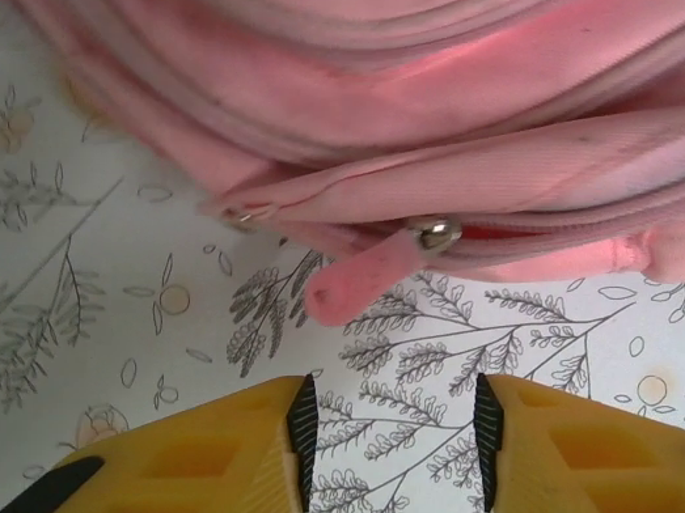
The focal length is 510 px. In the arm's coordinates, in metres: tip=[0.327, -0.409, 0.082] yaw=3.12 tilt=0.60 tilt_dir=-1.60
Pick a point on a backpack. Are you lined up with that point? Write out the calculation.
Backpack: at (472, 87)
Going straight down, the gripper lands at: (396, 354)
Offset right in the image ≈ 0.018 m
Offset up in the image ≈ 0.065 m
Image right, in the arm's axes = (cos(yaw), sin(yaw)) = (cos(3.12), sin(3.12)) = (-1.000, 0.022)
Image up, in the arm's axes = (-sin(yaw), cos(yaw)) = (-0.022, -1.000)
Move = offset right × image right + offset up × image up = 0.018 × (-1.000, 0.022) + 0.065 × (-0.022, -1.000) = (-0.019, -0.065) m
Target = tip + move = (0.327, -0.409) + (-0.019, -0.065) = (0.308, -0.474) m
Distance to move = √((-0.019)² + (-0.065)²) = 0.068 m
Lined up (within 0.02 m)? 0.068 ≥ 0.02, so no
